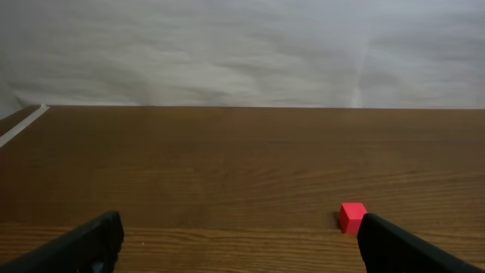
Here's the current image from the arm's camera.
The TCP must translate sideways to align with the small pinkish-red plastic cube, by 0.132 m to the right.
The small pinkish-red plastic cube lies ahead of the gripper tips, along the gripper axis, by 0.166 m.
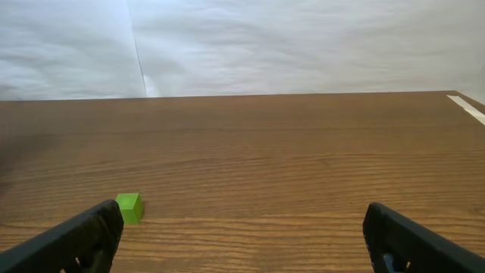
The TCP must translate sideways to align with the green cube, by 0.141 m to the left.
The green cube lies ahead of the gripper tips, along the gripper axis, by 0.156 m.
